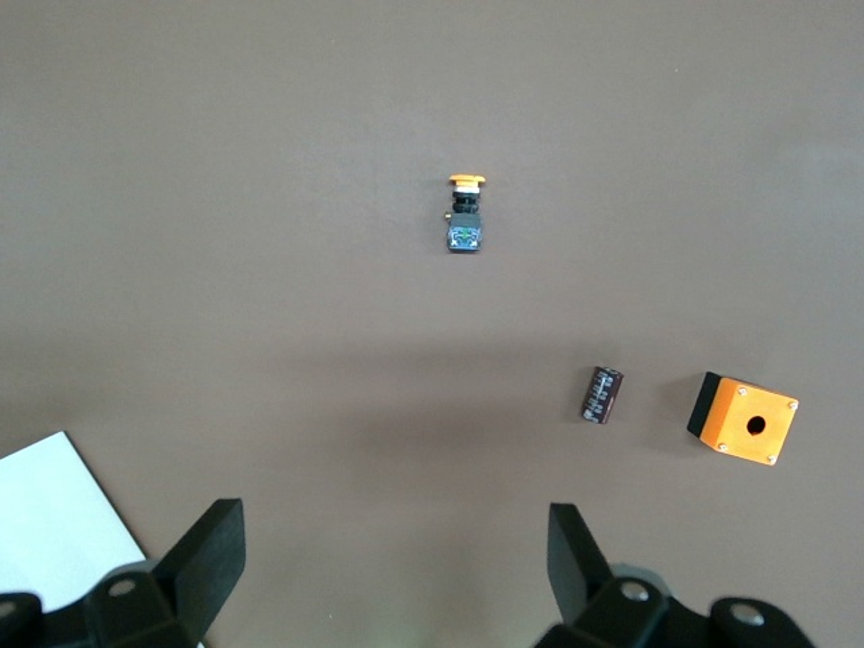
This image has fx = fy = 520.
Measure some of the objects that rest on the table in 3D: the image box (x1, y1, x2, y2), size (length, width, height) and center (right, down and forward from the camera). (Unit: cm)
yellow push button switch: [687, 373, 798, 466]; [8.7, 8.0, 5.1]; [35.1, 10.5, 59.3] cm
black cylindrical capacitor: [583, 367, 624, 424]; [6.2, 2.7, 3.0]; [19.3, 8.0, 59.8] cm

